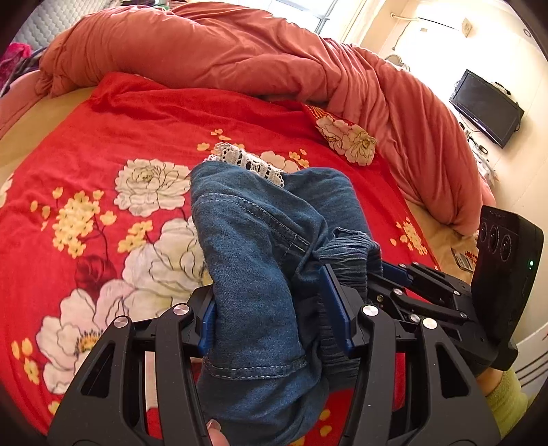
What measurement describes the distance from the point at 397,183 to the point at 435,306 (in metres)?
0.516

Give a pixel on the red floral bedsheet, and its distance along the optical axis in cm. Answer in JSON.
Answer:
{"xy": [103, 144], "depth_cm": 24.6}

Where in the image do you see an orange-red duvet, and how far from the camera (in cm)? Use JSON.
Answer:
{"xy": [240, 55], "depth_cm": 39.5}

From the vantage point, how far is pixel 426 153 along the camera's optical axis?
438mm

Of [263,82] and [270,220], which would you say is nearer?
[270,220]

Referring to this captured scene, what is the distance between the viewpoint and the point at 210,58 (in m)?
0.370

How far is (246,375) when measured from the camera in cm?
7.6

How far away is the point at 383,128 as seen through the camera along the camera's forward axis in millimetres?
503

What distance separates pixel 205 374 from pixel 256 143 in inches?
15.12

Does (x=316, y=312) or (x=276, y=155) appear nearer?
(x=316, y=312)

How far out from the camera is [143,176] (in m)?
0.245

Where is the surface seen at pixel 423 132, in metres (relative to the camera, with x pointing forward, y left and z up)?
(0.429, -0.408, 0.235)

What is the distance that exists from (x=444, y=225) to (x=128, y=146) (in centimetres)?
85.1

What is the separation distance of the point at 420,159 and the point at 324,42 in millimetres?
435

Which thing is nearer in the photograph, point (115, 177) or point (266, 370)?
point (266, 370)

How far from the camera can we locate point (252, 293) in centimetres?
9.4

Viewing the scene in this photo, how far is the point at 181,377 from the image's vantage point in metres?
0.043

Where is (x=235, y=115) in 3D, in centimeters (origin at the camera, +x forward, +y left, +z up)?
(41.3, 8.2, 22.3)

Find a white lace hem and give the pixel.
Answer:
(247, 161)

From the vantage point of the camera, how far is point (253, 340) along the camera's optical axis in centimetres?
8.5

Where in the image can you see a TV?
(486, 106)
